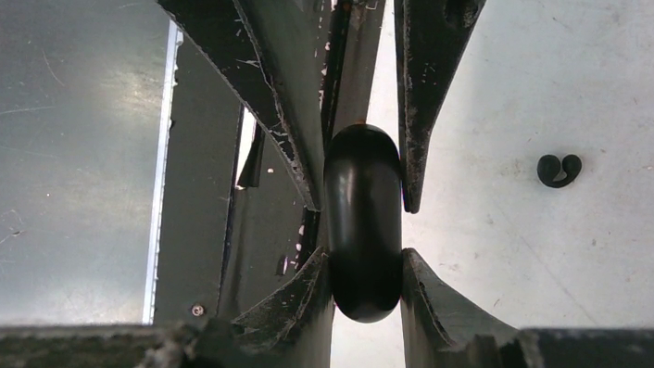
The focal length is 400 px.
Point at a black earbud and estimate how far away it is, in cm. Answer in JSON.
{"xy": [549, 166], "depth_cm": 25.5}
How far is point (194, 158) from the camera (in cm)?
30.8
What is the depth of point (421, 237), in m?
0.286
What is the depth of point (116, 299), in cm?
33.7
